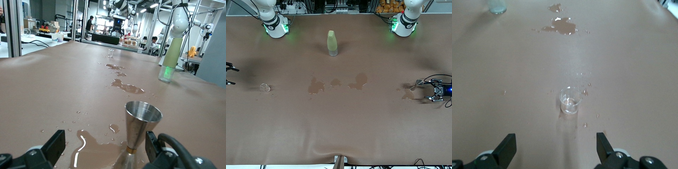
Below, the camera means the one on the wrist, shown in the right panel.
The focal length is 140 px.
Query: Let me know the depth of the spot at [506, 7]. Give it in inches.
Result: ~24.9 in
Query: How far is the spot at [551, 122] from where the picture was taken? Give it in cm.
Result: ~33.1 cm
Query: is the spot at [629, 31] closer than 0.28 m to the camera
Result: nope
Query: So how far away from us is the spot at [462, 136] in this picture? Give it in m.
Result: ~0.311 m
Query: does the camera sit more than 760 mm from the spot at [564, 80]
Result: nope
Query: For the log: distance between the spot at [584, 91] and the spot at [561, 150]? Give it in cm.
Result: ~16.4 cm
